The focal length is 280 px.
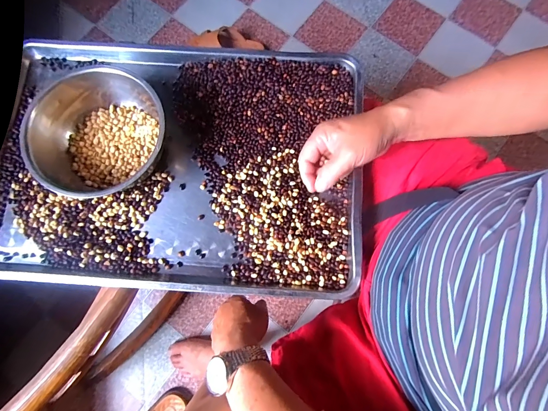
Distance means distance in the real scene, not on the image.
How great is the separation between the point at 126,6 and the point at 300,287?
1138mm

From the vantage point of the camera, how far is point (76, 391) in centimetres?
74.1

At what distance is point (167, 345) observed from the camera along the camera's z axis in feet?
2.542

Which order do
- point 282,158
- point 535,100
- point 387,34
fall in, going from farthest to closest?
point 387,34
point 282,158
point 535,100

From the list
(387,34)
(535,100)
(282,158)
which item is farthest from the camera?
(387,34)

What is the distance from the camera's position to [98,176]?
17.14 inches

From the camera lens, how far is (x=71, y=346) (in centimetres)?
41.9

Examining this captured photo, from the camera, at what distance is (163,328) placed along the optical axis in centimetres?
79.2

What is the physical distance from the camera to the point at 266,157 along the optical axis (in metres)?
0.457

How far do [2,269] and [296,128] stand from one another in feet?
1.621

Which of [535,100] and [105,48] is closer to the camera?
[535,100]

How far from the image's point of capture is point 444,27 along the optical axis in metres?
0.973

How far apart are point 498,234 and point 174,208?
1.328ft

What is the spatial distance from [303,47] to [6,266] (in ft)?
3.172

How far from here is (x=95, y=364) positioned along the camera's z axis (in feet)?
2.337

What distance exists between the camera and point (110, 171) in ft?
1.435

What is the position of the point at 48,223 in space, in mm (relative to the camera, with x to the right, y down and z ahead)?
(-340, 26, 429)

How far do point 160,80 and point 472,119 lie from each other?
471 millimetres

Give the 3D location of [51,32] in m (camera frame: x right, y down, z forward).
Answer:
(-0.759, -0.588, 0.970)

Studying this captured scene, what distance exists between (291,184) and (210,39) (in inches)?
29.51

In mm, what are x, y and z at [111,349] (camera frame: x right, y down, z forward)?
(-422, 374, 739)

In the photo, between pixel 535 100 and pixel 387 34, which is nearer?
pixel 535 100

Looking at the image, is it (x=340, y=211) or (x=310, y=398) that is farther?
(x=340, y=211)
